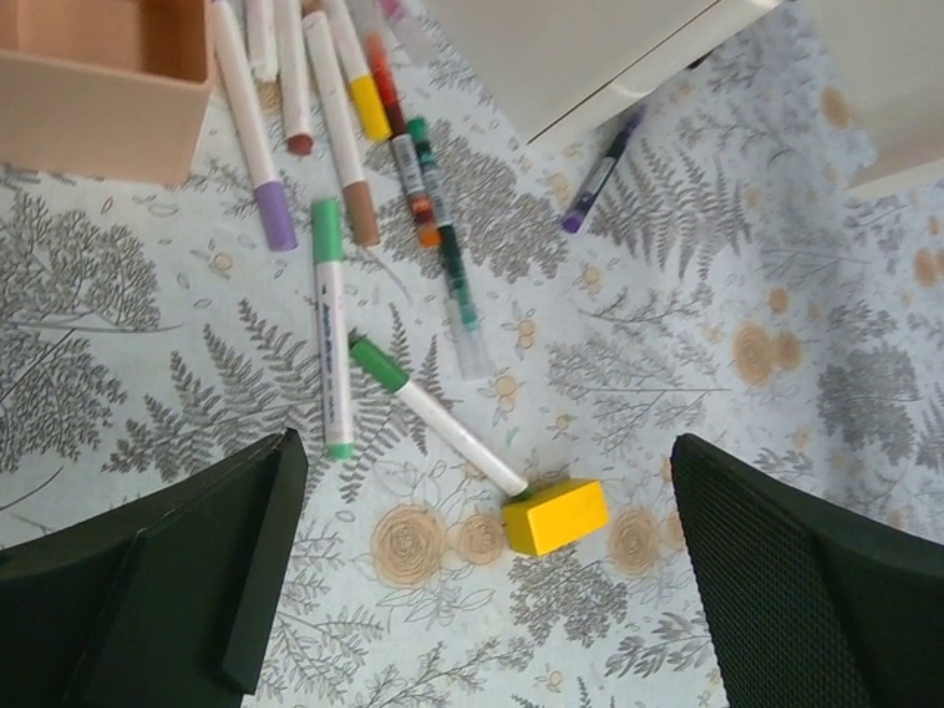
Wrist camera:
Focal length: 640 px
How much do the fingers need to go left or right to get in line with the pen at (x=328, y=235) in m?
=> left by 0.077
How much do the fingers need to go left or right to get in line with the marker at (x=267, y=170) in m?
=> left by 0.101
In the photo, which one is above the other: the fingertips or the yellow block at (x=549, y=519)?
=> the fingertips
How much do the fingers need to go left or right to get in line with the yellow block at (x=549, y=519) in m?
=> right by 0.030
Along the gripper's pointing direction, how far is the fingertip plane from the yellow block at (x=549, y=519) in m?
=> 0.065
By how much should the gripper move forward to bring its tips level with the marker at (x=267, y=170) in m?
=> 0.169
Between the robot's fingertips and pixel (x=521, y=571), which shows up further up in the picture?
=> the robot's fingertips
